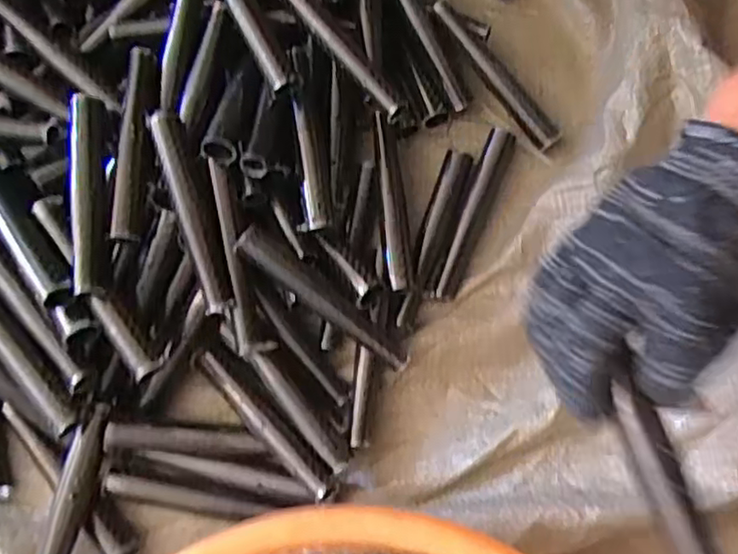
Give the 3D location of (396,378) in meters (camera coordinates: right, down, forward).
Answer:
(0.023, 0.077, 0.529)

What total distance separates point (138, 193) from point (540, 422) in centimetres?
32.9

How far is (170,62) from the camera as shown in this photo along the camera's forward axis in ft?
1.72

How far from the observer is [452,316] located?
1.716ft

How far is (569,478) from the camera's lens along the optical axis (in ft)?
1.52

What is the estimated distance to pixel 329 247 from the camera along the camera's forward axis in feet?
1.70

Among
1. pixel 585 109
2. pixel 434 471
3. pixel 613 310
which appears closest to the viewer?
pixel 613 310

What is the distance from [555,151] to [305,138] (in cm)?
20.3

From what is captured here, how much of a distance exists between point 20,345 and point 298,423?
20.0 centimetres

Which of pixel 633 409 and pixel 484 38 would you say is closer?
pixel 633 409

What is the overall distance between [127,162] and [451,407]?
29.7 centimetres

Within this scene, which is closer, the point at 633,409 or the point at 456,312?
the point at 633,409

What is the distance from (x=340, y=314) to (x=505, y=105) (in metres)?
0.22

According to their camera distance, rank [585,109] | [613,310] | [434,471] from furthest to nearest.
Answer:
[585,109] > [434,471] > [613,310]

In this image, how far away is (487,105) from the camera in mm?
550

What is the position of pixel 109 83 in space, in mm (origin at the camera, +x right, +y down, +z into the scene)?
(-203, -155, 553)

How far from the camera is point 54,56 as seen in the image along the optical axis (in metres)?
0.54

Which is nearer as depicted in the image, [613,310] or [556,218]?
[613,310]

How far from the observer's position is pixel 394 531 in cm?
40.0

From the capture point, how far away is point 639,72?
1.566 feet

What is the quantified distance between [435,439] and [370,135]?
24.6cm

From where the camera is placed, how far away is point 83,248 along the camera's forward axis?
1.601 ft

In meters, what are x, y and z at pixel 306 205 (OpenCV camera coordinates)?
(-0.045, -0.054, 0.509)
